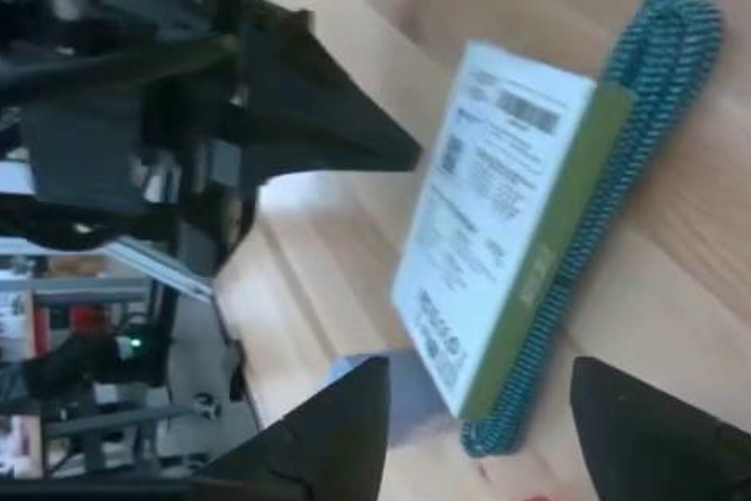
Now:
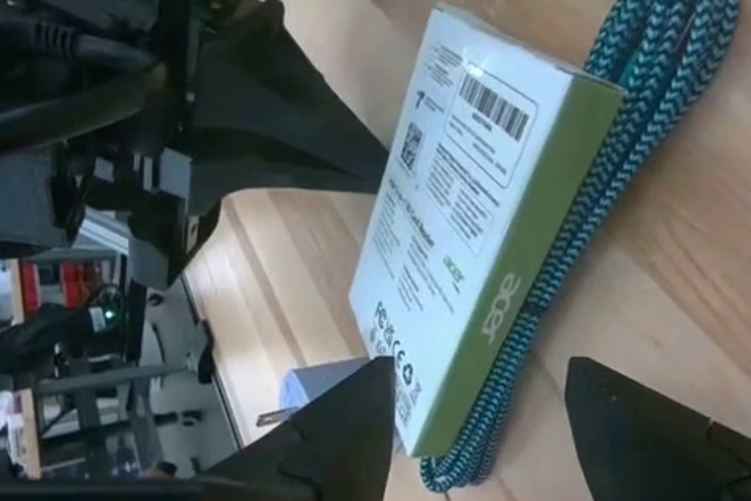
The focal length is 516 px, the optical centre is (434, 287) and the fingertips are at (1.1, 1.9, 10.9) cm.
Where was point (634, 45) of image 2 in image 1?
[639, 61]
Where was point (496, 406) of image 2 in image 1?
[531, 373]
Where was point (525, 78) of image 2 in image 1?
[555, 87]
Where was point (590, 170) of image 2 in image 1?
[609, 158]
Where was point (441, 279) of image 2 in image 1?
[483, 257]
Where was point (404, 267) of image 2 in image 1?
[447, 255]
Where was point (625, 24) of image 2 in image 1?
[632, 44]
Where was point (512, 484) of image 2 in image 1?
[545, 449]
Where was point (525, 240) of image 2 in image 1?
[557, 217]
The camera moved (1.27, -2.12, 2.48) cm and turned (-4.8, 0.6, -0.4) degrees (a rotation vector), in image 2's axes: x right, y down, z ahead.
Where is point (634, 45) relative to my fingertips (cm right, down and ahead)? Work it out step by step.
Match in image 1: (639, 61)
Lens distortion: small
Without the rotation = (639, 61) rotated by (4.8, -0.6, 0.4) degrees = (643, 10)
Parallax in y = 10 - 45 = -35 px
Pixels from centre = 10 - 287 = -277 px
Depth = (focal length * move down - pixels from centre * move ahead) / parallax = (516 * (-2.12) - (-277) * 2.48) / (-35) = (-1093.92 - (-686.96)) / (-35) = -406.96 / (-35) = 11.6 cm
Right of the camera = (x - centre x) * depth / focal length = (634 - 434) * 11.6 / 516 = 4.5 cm
Down from the camera = (y - centre y) * depth / focal length = (45 - 287) * 11.6 / 516 = -5.4 cm
From the fingertips = (right, down, depth) - fingertips = (4.5, -5.4, 11.6) - (1.1, 1.9, 10.9) = (3.4, -7.3, 0.7) cm
Is that point where the fingertips would close? no
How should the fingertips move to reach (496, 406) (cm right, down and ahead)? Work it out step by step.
Match in image 1: (531, 373)
Lens distortion: small
Without the rotation = (531, 373) rotated by (4.8, -0.6, 0.4) degrees = (524, 330)
Parallax in y = 330 - 406 = -76 px
Pixels from centre = 330 - 287 = 43 px
Depth = (focal length * move down - pixels from centre * move ahead) / parallax = (516 * (-2.12) - 43 * 2.48) / (-76) = (-1093.92 - 106.64) / (-76) = -1200.56 / (-76) = 15.8 cm
Right of the camera = (x - centre x) * depth / focal length = (496 - 434) * 15.8 / 516 = 1.9 cm
Down from the camera = (y - centre y) * depth / focal length = (406 - 287) * 15.8 / 516 = 3.6 cm
From the fingertips = (right, down, depth) - fingertips = (1.9, 3.6, 15.8) - (1.1, 1.9, 10.9) = (0.8, 1.7, 4.9) cm
Is that point where the fingertips would close? no
